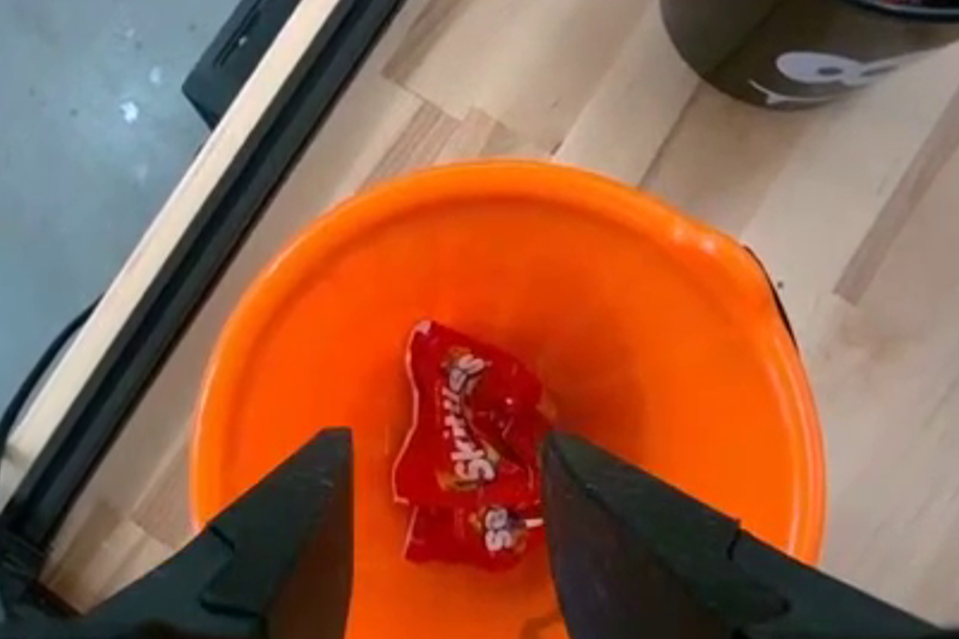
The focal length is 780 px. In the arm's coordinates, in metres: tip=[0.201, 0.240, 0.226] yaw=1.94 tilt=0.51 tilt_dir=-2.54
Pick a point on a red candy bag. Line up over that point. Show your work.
Red candy bag: at (465, 465)
Where the gripper would land: (472, 449)
Error right in the picture ≈ -0.003 m
Error up in the picture ≈ -0.005 m
Picture right, in the arm's axes = (cos(yaw), sin(yaw)) = (cos(1.94), sin(1.94)) = (-0.361, 0.933)
Picture up, in the arm's axes = (-sin(yaw), cos(yaw)) = (-0.933, -0.361)
Move = error right × picture right + error up × picture up = -0.003 × (-0.361, 0.933) + (-0.005) × (-0.933, -0.361) = (0.006, -0.001) m
Goal = tip + move = (0.201, 0.240) + (0.006, -0.001) = (0.207, 0.239) m
Length of the move = √(0.006² + (-0.001)²) = 0.006 m
Lined up before the move (within 0.02 m)? 0.006 < 0.02, so yes
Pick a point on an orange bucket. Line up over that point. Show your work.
Orange bucket: at (529, 252)
Where the gripper would land: (472, 449)
Error right in the picture ≈ 0.020 m
Error up in the picture ≈ 0.062 m
Picture right, in the arm's axes = (cos(yaw), sin(yaw)) = (cos(1.94), sin(1.94)) = (-0.361, 0.933)
Picture up, in the arm's axes = (-sin(yaw), cos(yaw)) = (-0.933, -0.361)
Move = error right × picture right + error up × picture up = 0.020 × (-0.361, 0.933) + 0.062 × (-0.933, -0.361) = (-0.065, -0.004) m
Goal = tip + move = (0.201, 0.240) + (-0.065, -0.004) = (0.136, 0.236) m
Length of the move = √((-0.065)² + (-0.004)²) = 0.065 m
Lined up before the move (within 0.02 m)? 0.065 ≥ 0.02, so no
